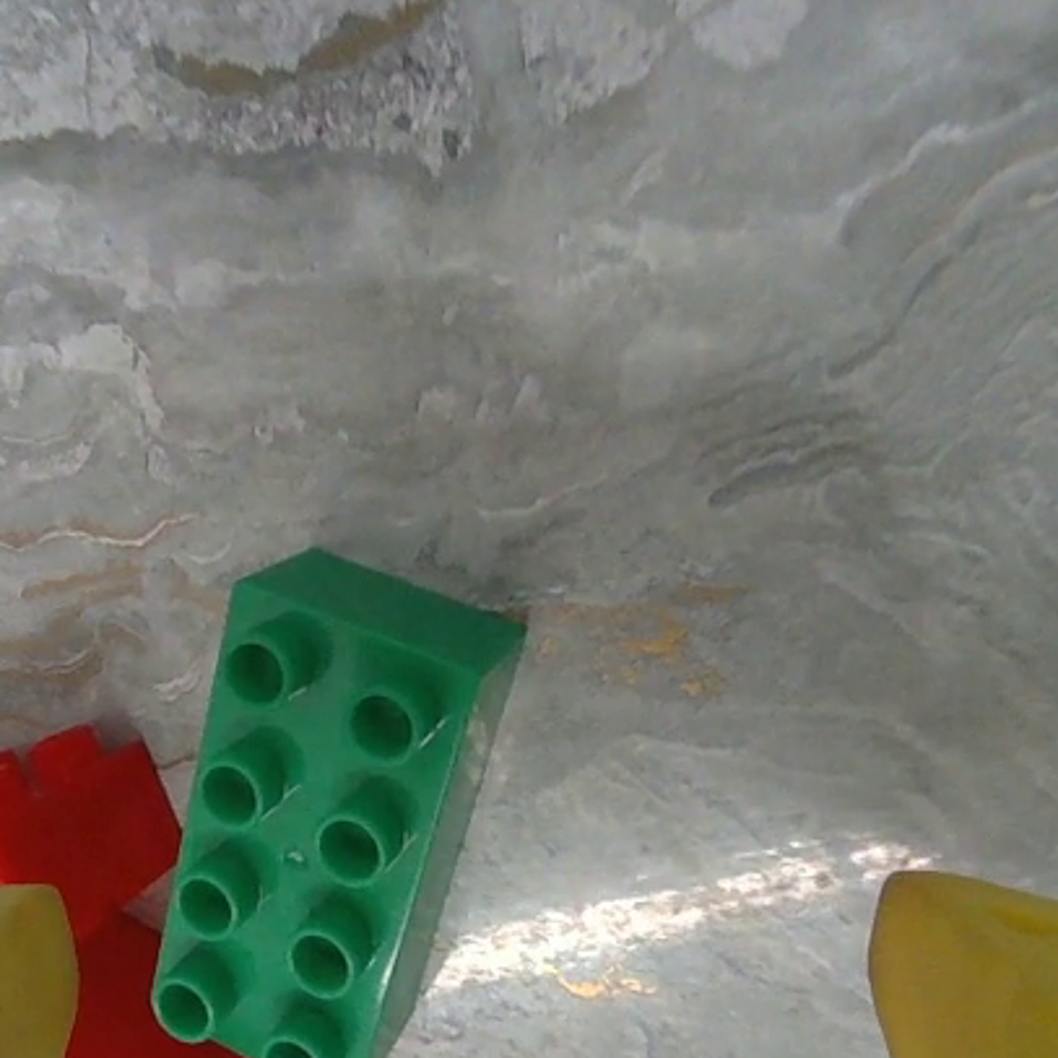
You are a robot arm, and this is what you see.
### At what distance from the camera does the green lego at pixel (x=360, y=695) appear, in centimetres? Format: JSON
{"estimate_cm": 11.3}

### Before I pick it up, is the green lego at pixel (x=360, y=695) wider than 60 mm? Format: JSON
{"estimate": false}

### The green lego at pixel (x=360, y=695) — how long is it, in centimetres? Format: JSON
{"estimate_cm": 6.5}

